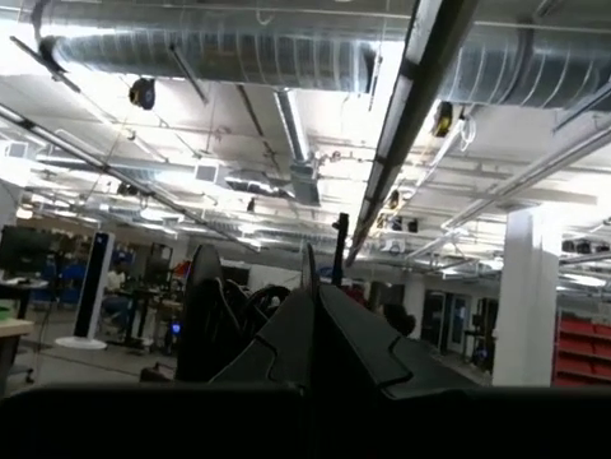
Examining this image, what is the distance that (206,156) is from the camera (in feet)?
17.876

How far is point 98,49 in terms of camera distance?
2.658m

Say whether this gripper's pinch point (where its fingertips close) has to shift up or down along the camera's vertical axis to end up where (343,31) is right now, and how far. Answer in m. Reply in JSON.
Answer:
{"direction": "up", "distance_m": 1.174}

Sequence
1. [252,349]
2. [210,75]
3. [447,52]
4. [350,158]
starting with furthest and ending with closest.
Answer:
[350,158] → [210,75] → [447,52] → [252,349]

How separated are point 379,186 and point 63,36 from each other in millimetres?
2624

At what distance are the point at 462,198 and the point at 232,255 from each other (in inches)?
124.75

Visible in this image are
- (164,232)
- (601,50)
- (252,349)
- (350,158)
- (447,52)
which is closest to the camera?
(252,349)

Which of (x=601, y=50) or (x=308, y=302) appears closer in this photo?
(x=308, y=302)

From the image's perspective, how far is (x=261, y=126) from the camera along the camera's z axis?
4.536 metres

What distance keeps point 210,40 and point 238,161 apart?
3022mm

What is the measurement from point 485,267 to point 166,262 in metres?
4.415

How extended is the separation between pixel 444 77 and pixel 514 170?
3.164 metres

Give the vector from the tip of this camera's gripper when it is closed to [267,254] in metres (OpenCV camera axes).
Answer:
(-0.533, 0.325, 5.593)

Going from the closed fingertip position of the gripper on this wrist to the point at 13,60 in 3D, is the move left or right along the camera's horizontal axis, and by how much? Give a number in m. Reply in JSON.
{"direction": "left", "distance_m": 2.164}

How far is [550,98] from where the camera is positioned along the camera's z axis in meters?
2.508

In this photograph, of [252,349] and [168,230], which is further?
[168,230]

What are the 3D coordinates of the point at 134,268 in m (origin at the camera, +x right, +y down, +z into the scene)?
(-2.381, 0.539, 5.562)

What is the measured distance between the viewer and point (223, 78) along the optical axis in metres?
2.771

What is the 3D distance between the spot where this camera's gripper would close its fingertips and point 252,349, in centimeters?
4.2

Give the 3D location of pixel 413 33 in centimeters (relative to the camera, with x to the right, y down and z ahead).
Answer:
(41.7, -76.3, 164.0)

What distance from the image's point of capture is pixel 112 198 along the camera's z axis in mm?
5598

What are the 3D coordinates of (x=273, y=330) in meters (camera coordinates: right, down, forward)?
(-0.006, 0.019, 0.077)

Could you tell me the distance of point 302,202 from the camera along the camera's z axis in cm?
576.5

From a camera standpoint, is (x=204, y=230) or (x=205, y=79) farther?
(x=204, y=230)

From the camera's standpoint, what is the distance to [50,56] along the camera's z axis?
2.813 metres

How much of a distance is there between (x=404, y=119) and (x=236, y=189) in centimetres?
366.0

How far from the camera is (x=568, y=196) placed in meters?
4.972
